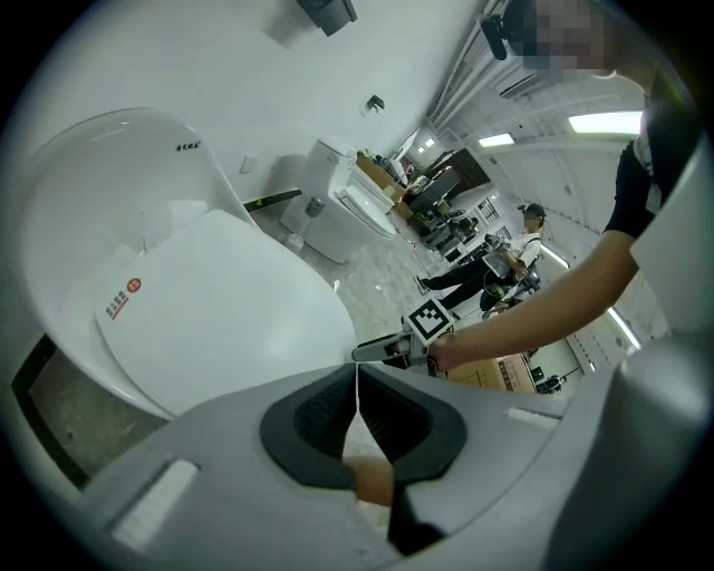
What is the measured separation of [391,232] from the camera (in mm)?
1057

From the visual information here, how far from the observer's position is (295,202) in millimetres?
1014

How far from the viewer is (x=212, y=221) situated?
0.266 m

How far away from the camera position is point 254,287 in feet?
0.900

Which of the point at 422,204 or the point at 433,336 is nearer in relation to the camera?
the point at 433,336

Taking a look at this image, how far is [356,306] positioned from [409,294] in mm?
912

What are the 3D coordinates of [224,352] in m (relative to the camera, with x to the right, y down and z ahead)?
(-0.177, 0.096, 0.186)

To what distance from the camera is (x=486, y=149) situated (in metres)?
2.658

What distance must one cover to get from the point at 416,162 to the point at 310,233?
5070 millimetres

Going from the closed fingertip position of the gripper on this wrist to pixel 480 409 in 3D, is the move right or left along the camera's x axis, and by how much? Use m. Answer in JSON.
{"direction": "right", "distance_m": 0.037}

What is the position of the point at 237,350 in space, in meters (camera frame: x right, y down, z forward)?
(-0.167, 0.096, 0.200)

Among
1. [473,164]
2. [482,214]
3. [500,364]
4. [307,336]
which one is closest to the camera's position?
[307,336]

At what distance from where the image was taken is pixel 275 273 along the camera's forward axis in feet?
1.061

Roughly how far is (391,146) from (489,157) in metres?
2.438

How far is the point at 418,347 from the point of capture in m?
0.262

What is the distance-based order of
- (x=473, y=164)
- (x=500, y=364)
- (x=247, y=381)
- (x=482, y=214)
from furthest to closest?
(x=482, y=214) → (x=473, y=164) → (x=500, y=364) → (x=247, y=381)

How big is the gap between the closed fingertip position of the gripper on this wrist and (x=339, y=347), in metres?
0.244

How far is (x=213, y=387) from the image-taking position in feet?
0.507

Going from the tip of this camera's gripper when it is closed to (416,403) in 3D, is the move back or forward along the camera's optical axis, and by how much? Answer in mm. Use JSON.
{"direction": "back", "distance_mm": 54}

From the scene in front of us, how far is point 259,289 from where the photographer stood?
0.911 feet

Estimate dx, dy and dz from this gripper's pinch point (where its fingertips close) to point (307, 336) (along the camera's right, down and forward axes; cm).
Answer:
(-9.6, 4.5, 18.5)

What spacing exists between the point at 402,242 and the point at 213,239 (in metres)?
2.933

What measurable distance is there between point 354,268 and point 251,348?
120.6cm

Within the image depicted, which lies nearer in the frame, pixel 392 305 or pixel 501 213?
pixel 392 305

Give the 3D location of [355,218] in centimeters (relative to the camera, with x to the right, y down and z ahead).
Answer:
(0.0, -38.5, 96.0)

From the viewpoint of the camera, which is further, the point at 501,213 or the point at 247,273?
the point at 501,213

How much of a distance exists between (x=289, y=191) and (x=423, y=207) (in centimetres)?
428.5
